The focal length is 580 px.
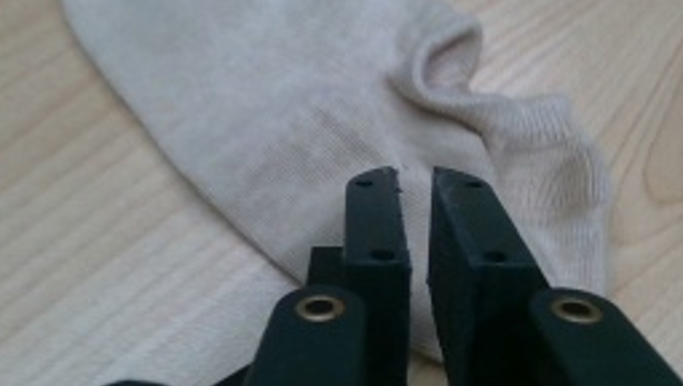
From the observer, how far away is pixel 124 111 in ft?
0.500

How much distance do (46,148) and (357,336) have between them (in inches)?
4.51

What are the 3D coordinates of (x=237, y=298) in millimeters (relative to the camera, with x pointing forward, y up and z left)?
(125, -23, 22)

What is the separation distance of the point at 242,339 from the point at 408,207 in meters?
0.044

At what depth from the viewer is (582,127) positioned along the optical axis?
140 millimetres

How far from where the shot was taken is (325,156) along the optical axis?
0.126 meters

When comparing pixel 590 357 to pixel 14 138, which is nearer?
pixel 590 357

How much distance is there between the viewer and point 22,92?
157 millimetres

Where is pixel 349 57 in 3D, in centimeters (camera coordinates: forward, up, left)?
(14.8, 3.5, -0.2)

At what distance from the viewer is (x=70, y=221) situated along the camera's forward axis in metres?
0.137

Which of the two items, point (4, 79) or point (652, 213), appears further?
point (4, 79)

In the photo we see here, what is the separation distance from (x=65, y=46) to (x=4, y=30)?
0.021 meters

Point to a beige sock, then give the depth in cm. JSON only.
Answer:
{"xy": [285, 92], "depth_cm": 14.0}

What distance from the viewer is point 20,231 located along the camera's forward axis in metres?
0.136

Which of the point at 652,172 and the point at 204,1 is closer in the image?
the point at 652,172

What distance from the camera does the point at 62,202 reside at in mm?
139

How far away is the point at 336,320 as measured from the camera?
69mm

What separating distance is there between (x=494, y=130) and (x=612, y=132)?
3.6cm
